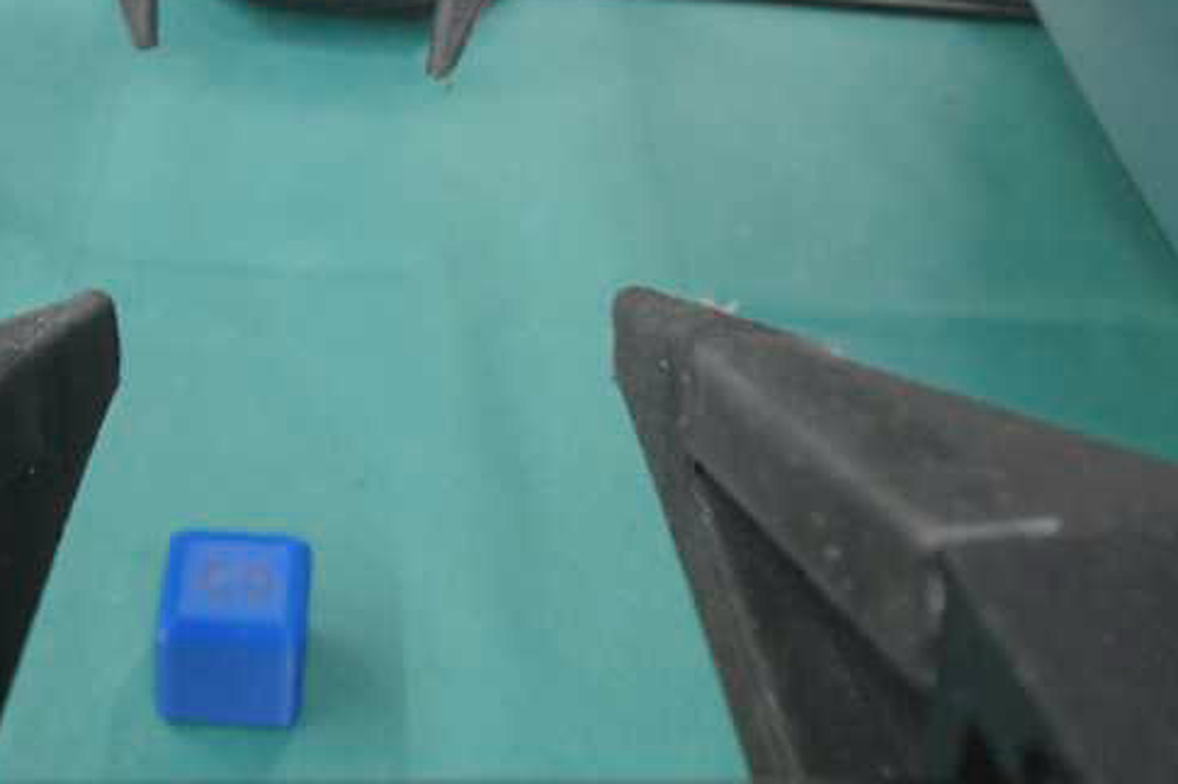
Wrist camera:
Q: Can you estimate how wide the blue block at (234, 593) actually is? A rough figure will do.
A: 4 centimeters
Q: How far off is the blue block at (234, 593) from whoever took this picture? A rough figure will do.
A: 41 centimeters
